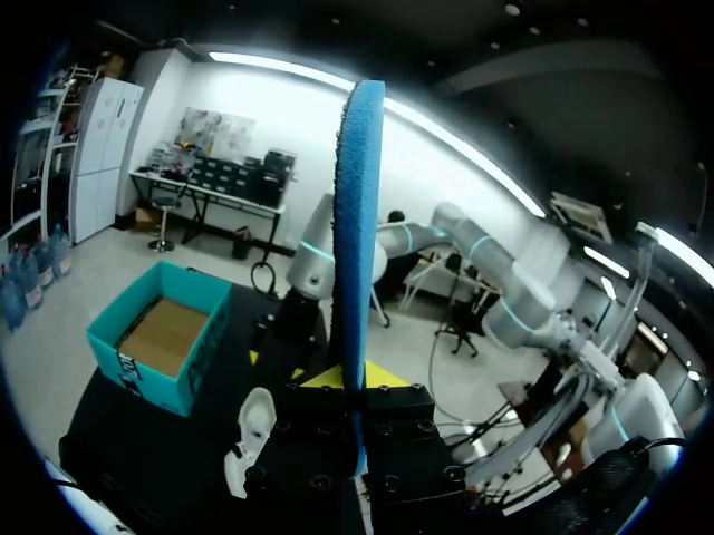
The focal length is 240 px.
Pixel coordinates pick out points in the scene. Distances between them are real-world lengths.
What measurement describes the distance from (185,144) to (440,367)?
4317mm

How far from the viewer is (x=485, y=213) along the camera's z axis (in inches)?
139.58

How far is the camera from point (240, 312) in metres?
0.79

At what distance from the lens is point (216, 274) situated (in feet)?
7.25

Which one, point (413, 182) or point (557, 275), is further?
point (557, 275)

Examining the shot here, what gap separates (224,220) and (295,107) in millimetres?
1838

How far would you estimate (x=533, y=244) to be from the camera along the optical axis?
4017 millimetres

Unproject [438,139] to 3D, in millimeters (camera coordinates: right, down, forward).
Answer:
(1197, -1974, 2926)

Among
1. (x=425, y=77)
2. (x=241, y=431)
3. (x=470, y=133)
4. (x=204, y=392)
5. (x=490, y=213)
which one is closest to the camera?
(x=241, y=431)

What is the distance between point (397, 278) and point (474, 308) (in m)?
1.60

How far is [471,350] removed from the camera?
291.7 cm

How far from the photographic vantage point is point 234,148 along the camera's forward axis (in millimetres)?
2270

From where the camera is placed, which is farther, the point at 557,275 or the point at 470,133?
the point at 557,275

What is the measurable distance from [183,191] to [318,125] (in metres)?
1.84

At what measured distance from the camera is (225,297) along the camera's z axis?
62.1cm

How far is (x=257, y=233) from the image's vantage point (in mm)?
3103

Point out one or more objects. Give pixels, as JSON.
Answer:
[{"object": "blue insole", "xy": [359, 223]}]

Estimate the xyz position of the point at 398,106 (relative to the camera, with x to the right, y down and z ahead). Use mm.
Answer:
(500, -2041, 2318)
